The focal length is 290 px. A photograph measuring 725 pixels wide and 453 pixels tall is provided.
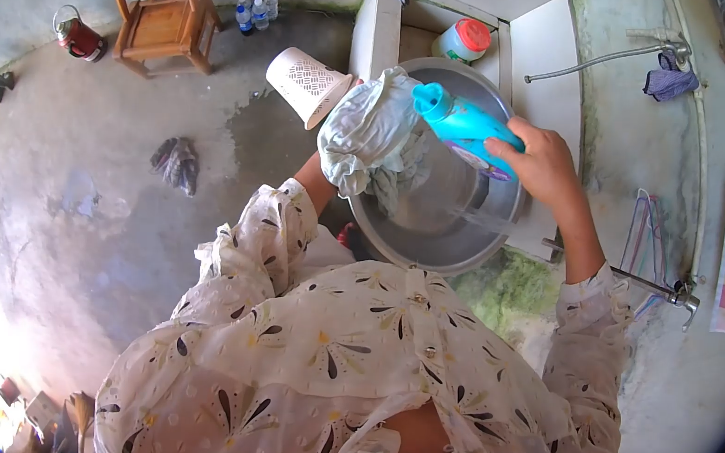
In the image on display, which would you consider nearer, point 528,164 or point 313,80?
point 528,164

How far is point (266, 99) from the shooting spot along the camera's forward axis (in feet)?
3.75

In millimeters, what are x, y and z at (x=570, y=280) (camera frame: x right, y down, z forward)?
(262, 76, 288)

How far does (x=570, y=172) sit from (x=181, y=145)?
129.6 cm

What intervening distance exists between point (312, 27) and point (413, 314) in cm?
136.9

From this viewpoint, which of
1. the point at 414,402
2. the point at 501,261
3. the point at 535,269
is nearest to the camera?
the point at 414,402

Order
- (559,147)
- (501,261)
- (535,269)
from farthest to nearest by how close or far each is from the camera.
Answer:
(501,261)
(535,269)
(559,147)

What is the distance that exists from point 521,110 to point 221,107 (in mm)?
1311

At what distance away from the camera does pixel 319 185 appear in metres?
0.39

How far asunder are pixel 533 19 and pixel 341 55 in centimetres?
92.1

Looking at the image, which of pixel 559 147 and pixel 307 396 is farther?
pixel 559 147

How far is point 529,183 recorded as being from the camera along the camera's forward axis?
280 millimetres

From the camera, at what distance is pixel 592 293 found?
0.26m

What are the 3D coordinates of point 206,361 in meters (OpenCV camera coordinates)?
(-0.097, 0.088, 0.148)

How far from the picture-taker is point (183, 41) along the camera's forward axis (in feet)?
2.36

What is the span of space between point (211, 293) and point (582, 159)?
106.5 cm

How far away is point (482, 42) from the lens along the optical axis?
88.7cm

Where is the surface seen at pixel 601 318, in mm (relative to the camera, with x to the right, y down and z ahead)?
(300, 128, 254)

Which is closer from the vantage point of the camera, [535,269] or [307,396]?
[307,396]

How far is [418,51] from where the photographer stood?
118.0cm

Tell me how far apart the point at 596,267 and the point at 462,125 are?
0.815 ft

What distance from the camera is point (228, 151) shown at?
3.735 ft

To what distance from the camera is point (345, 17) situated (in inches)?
45.80
